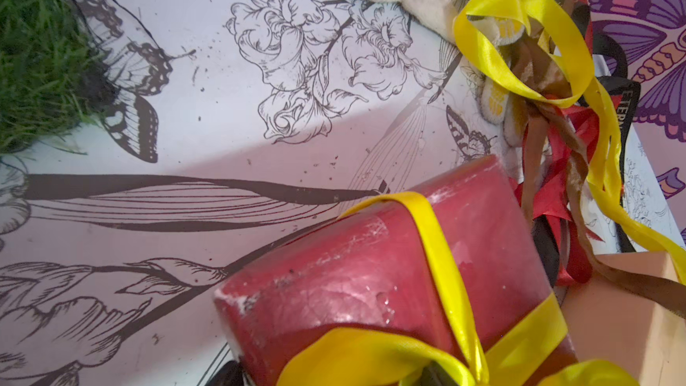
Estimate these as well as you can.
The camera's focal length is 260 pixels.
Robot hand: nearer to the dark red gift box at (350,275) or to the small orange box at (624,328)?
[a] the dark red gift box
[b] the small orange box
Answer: a
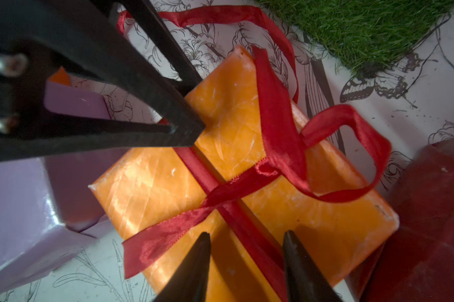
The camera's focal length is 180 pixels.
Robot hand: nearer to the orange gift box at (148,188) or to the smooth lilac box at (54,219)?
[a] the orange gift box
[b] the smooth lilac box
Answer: a
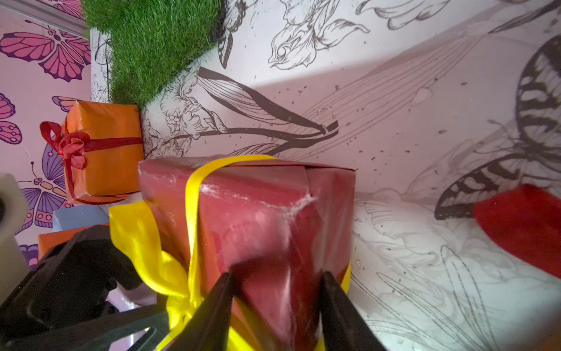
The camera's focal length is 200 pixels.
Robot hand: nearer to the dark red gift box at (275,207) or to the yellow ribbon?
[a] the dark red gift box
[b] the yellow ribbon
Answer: a
